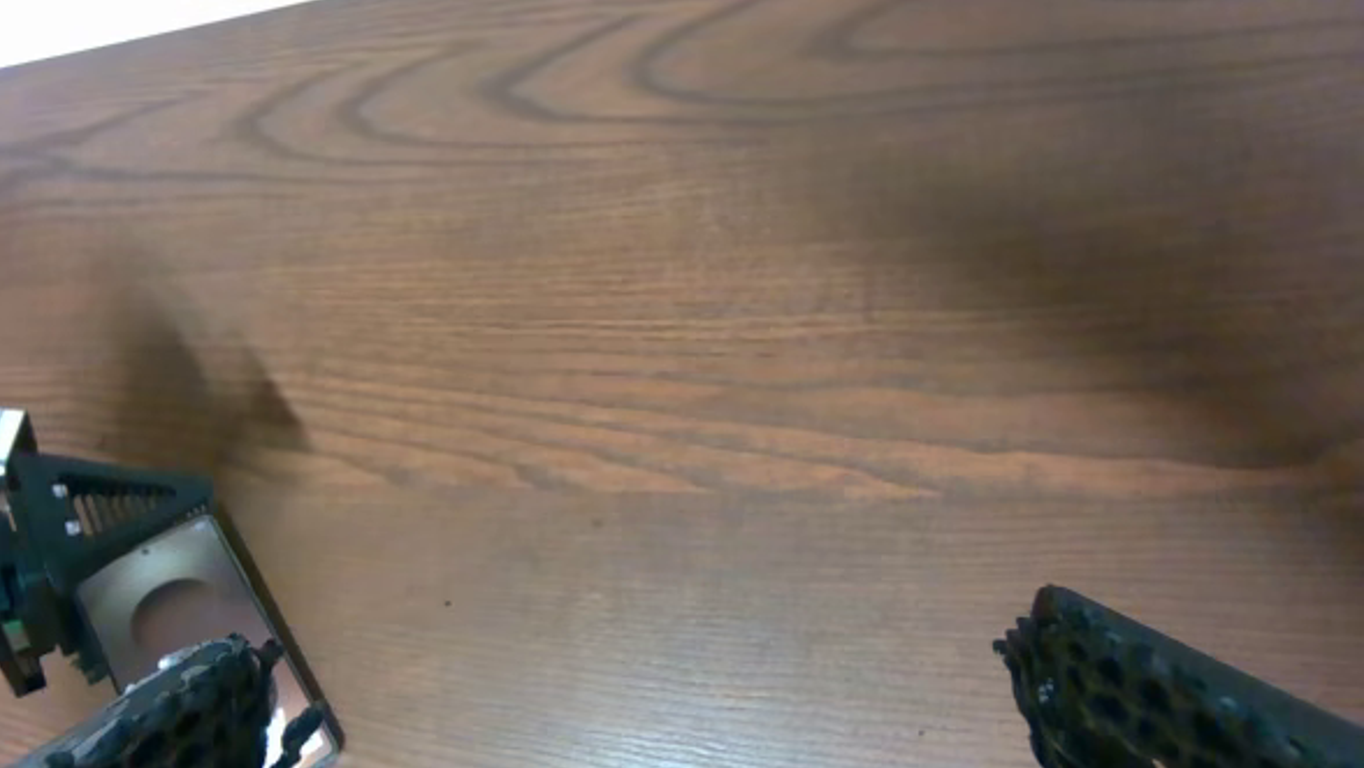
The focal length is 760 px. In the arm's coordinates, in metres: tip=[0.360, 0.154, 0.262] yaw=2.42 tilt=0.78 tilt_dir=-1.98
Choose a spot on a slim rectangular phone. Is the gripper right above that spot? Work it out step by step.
Slim rectangular phone: pixel (170, 597)
Going straight down, the gripper lands at: (789, 658)
Error right in the picture ≈ -0.326 m
Error up in the picture ≈ 0.027 m
Picture right, in the arm's axes = (cos(yaw), sin(yaw)) = (cos(2.42), sin(2.42)) = (-0.751, 0.661)
Picture up, in the arm's axes = (-sin(yaw), cos(yaw)) = (-0.661, -0.751)
Move = error right × picture right + error up × picture up = -0.326 × (-0.751, 0.661) + 0.027 × (-0.661, -0.751) = (0.227, -0.236) m
New position = tip + move = (0.360, 0.154) + (0.227, -0.236) = (0.587, -0.082) m
Length of the move = √(0.227² + (-0.236)²) = 0.327 m
Lined up (within 0.02 m)? 0.327 ≥ 0.02, so no
